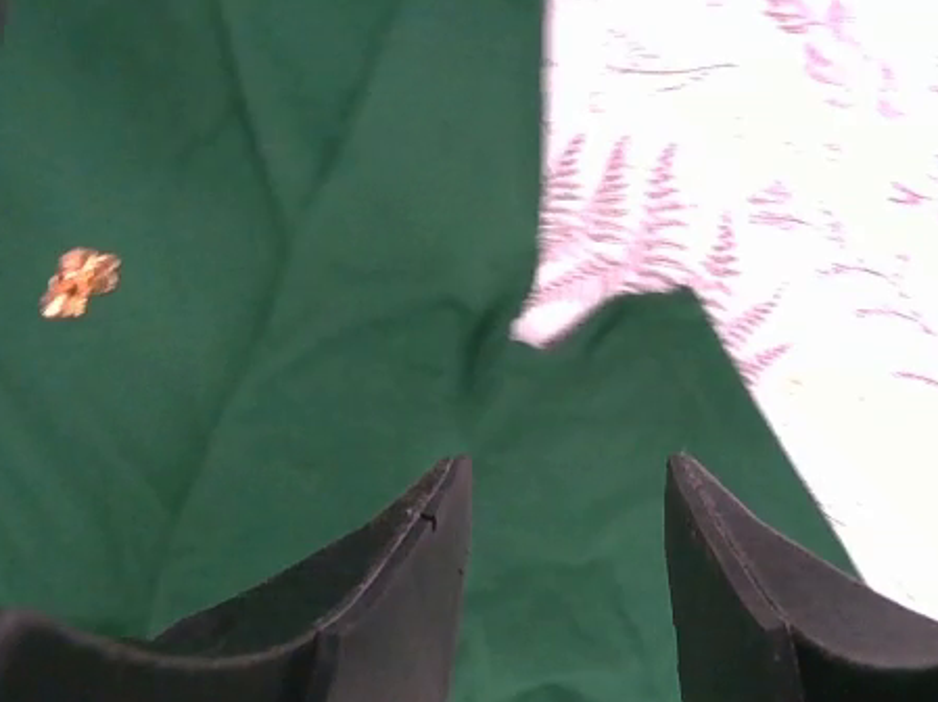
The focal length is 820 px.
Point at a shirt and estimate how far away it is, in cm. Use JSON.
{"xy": [280, 130], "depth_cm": 30.5}
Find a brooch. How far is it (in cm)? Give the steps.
Position in the image: (80, 281)
Edge pixels: (64, 319), (98, 252)
Span in the image = √((98 − 64)² + (319 − 252)²) = 75 px
True span ≈ 3.0 cm
Distance = focal length × true span ÷ span in the image = 820 × 3.0 ÷ 75 = 32.8 cm
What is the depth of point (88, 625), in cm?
32.9
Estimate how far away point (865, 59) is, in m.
0.334
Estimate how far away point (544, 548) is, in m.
0.333
